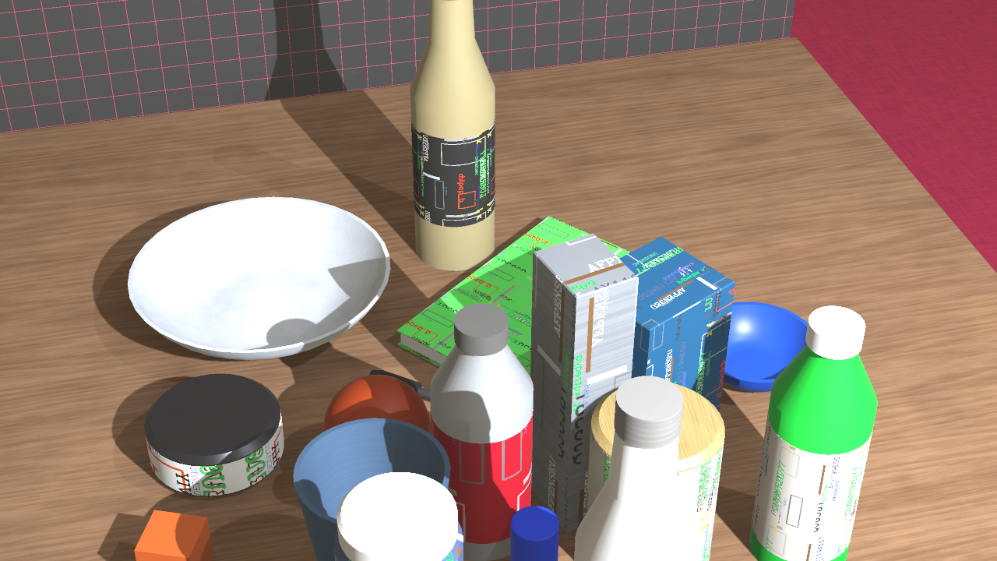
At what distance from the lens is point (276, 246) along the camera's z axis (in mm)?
1146

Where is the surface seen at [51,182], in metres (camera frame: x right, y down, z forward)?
(-0.360, -0.079, 1.235)

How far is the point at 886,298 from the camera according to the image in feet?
3.666

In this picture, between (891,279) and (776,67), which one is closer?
(891,279)

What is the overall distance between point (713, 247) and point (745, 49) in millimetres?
319

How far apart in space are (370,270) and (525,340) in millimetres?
130

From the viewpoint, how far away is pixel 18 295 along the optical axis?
1.116m

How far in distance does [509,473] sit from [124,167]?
0.530 meters

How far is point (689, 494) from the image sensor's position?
0.836m

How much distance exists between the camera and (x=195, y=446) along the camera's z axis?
3.079 feet

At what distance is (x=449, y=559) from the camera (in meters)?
0.738

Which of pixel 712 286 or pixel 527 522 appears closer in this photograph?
pixel 527 522

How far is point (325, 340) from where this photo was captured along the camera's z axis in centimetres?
102.9

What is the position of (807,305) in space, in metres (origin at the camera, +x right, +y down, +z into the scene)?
(0.224, 0.018, 1.110)

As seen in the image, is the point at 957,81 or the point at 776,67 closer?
the point at 776,67

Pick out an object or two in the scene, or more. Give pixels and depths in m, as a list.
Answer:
- bottle [815,445]: 0.835 m

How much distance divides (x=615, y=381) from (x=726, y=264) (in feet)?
0.995

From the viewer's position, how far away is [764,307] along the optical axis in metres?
1.066
